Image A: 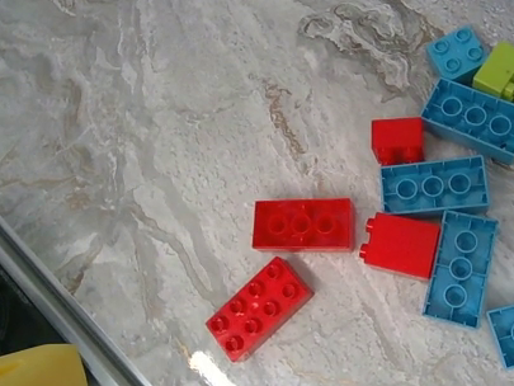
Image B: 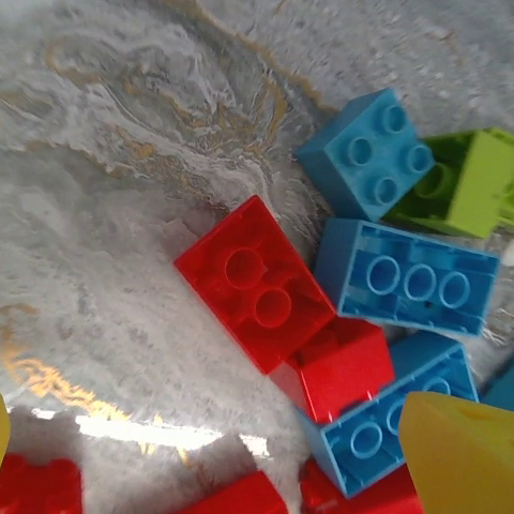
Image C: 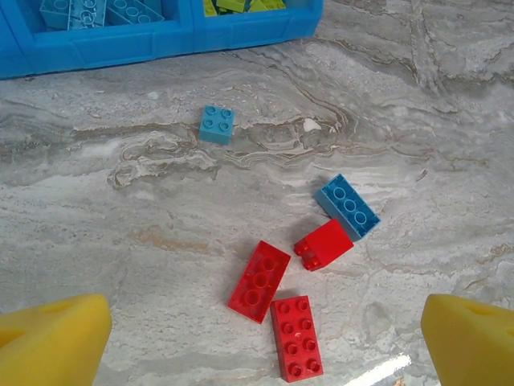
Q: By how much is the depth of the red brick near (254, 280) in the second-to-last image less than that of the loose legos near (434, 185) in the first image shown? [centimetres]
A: 18.4
